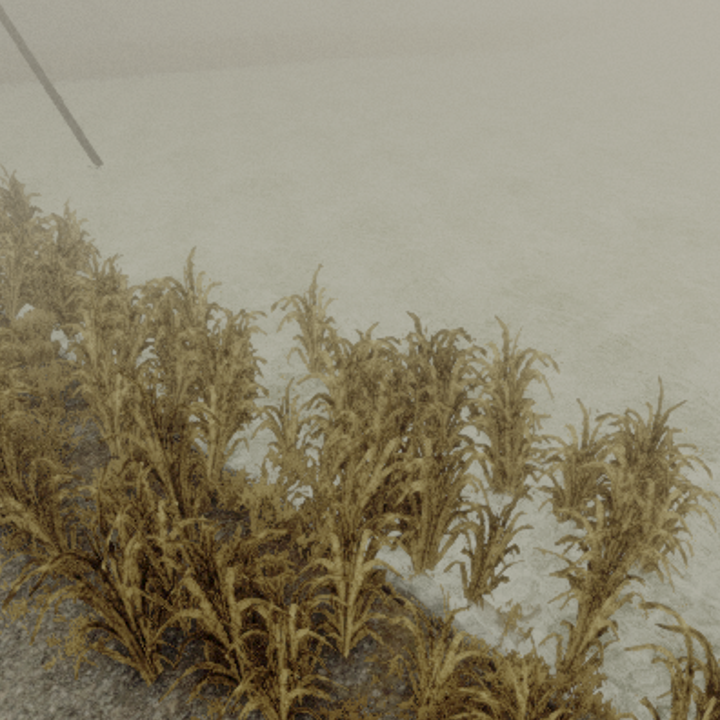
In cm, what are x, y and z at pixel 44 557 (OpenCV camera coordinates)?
(-289, 183, 546)

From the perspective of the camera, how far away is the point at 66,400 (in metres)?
8.09

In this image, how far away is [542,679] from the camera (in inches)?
166

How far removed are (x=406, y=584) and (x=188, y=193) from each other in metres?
16.0

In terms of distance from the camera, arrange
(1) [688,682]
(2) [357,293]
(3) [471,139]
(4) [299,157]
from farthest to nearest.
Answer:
1. (3) [471,139]
2. (4) [299,157]
3. (2) [357,293]
4. (1) [688,682]

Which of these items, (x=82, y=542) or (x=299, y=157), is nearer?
(x=82, y=542)

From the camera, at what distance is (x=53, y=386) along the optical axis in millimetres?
7854

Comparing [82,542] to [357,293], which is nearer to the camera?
[82,542]

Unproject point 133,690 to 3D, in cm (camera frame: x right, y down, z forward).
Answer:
(-182, 268, 471)

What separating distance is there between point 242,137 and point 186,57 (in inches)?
791

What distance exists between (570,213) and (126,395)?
13.1 metres

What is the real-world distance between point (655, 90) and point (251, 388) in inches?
1342

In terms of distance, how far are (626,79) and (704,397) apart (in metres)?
33.6

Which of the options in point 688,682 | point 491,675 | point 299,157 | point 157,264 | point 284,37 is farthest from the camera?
point 284,37

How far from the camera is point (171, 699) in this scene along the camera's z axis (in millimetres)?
4619

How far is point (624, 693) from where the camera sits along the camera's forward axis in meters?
4.82

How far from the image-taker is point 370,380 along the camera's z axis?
6.85 m

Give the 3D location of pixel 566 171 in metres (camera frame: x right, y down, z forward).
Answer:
(6.98, -6.29, 19.50)

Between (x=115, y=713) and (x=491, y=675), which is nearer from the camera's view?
(x=491, y=675)

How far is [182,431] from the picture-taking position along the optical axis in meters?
5.37
